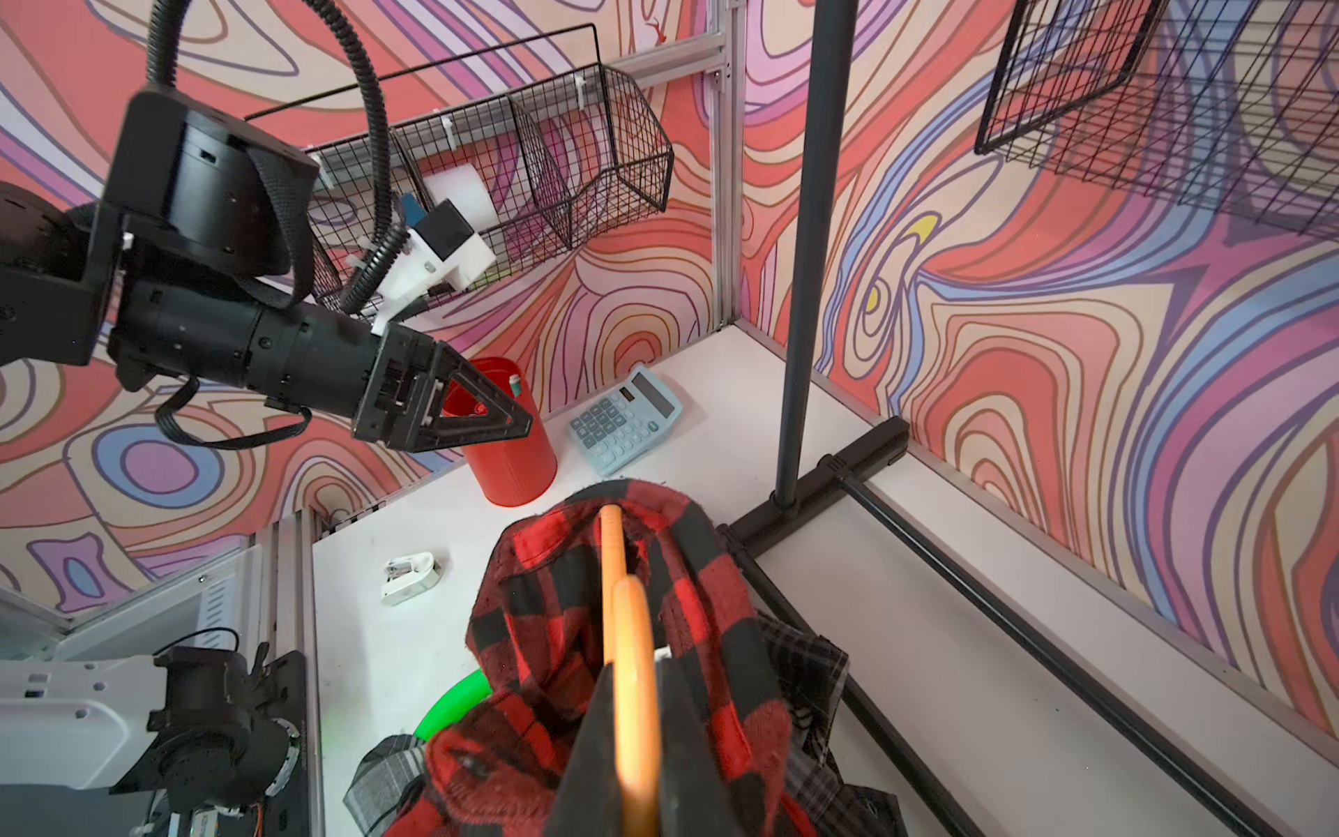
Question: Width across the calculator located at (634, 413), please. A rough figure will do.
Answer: Somewhere near 0.15 metres.

